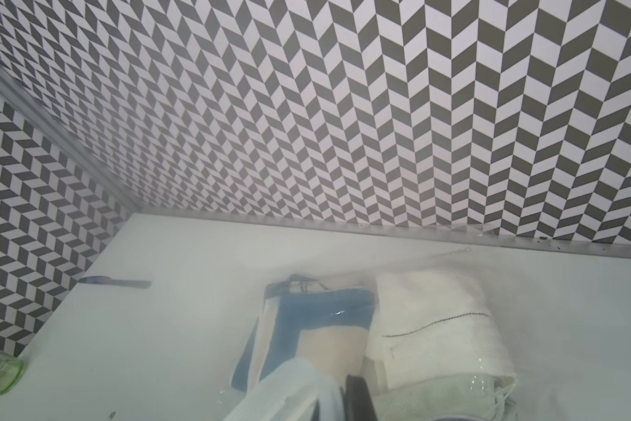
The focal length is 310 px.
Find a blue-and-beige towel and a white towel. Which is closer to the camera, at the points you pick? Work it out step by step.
Blue-and-beige towel: at (314, 321), depth ≈ 43.8 cm
White towel: at (440, 338), depth ≈ 36.1 cm
Compare the depths: 36.1 < 43.8
Closer to the camera: white towel
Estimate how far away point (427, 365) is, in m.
0.35
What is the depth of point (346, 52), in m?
0.33
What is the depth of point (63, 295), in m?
0.72
